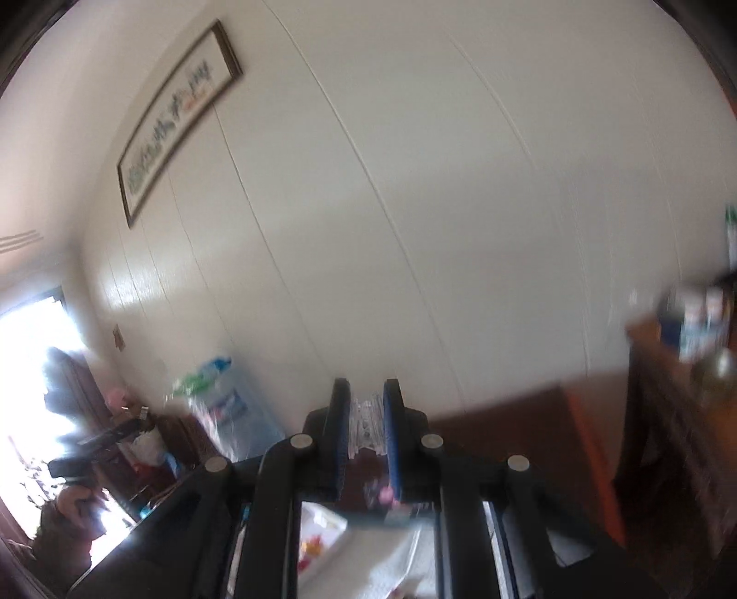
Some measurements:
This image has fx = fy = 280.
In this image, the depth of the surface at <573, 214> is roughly 20.6 inches.
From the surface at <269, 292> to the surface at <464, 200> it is 26.1 inches.
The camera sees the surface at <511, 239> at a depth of 23.9 inches.
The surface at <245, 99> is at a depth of 28.2 inches.
